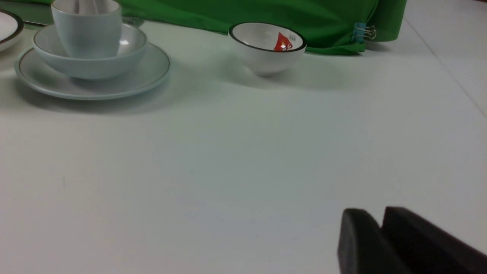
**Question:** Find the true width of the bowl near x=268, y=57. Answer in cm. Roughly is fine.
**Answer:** 10cm or so.

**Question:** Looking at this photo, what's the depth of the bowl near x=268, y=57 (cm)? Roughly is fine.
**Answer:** It's roughly 46cm from the lens.

